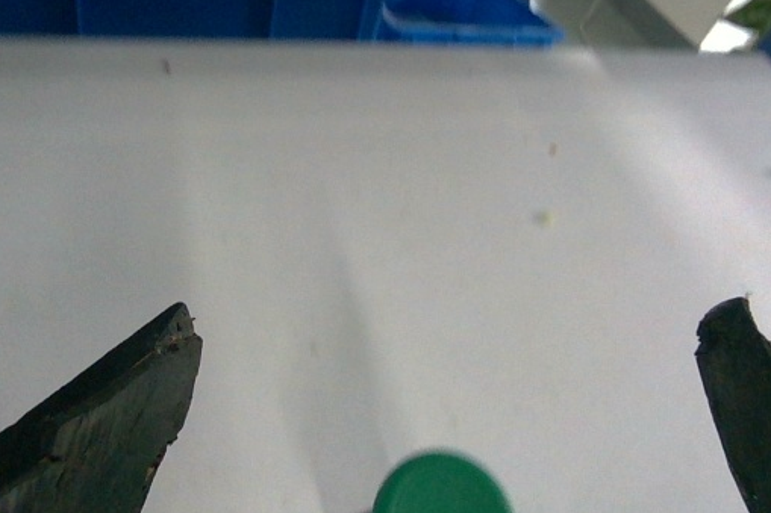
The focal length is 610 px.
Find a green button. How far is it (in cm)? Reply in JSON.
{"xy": [444, 504], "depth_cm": 16.3}
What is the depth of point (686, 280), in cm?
34.8
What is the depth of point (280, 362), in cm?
26.1
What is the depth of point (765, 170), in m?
0.45
